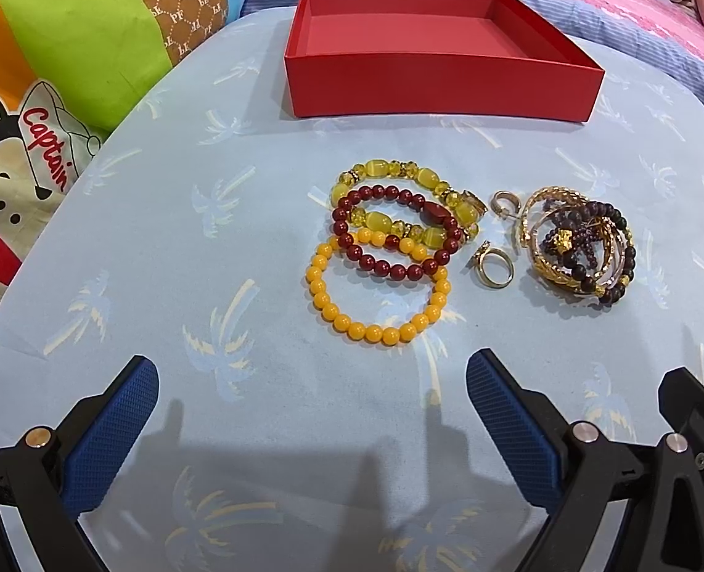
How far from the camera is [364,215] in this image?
195mm

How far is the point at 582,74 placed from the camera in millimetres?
209

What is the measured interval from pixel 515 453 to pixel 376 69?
224 mm

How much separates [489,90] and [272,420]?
0.242m

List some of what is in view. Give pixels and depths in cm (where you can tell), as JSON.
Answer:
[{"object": "red box", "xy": [439, 87], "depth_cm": 22.7}, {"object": "gold ring", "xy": [494, 266]}, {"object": "pale blue palm-print cloth", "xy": [248, 189], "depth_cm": 21.1}]

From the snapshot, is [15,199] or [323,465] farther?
[15,199]

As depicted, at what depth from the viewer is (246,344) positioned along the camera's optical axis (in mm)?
162

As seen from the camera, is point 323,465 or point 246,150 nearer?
point 323,465

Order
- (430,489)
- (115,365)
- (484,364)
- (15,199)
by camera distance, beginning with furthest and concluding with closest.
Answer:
(15,199) > (115,365) > (430,489) > (484,364)

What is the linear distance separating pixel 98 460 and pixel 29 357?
14.1 cm

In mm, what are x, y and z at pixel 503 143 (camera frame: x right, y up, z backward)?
(105, 93, -231)

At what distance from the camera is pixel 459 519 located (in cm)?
12.3

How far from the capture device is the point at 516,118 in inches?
9.72

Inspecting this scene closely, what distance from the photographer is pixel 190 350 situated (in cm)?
16.0

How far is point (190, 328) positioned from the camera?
0.165 metres

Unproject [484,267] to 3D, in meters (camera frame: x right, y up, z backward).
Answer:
(0.067, 0.008, -0.183)

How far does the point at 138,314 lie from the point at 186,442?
7.1 cm

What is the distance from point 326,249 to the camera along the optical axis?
184 millimetres
